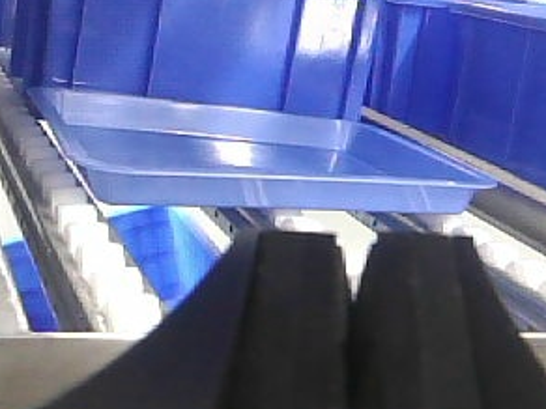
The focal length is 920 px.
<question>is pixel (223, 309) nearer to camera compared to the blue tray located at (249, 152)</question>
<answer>Yes.</answer>
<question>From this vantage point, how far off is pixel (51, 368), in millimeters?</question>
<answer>~368 millimeters.</answer>
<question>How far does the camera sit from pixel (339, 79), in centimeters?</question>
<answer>~93.2 centimeters.</answer>
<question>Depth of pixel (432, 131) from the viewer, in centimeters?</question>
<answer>~106.1 centimeters.</answer>
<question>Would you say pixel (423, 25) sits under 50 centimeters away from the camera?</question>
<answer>No.</answer>
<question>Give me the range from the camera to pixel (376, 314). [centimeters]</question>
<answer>~9.5 centimeters.</answer>
